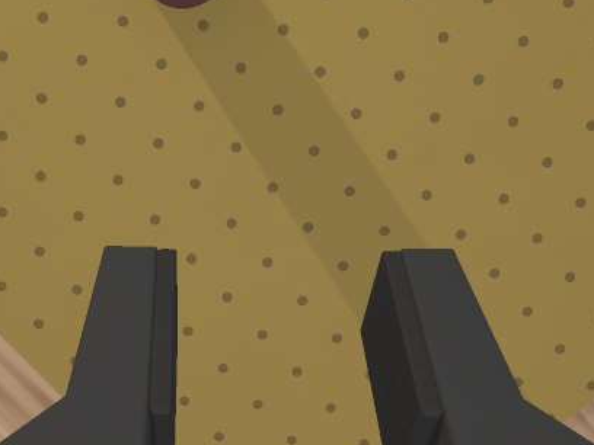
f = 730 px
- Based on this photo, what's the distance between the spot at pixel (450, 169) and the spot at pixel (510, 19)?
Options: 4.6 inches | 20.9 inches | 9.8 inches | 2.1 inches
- 2.1 inches
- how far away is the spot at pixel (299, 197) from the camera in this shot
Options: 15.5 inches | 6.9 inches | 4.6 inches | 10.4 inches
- 10.4 inches
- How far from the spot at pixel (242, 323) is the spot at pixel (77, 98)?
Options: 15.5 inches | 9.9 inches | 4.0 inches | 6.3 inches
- 4.0 inches
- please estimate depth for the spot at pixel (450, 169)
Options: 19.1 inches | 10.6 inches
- 10.6 inches
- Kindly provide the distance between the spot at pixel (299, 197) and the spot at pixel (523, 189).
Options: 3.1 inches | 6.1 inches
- 3.1 inches
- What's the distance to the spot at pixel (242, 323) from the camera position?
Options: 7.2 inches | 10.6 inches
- 10.6 inches
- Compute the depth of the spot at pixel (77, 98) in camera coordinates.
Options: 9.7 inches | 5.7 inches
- 9.7 inches
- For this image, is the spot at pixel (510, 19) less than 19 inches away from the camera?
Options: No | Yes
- Yes
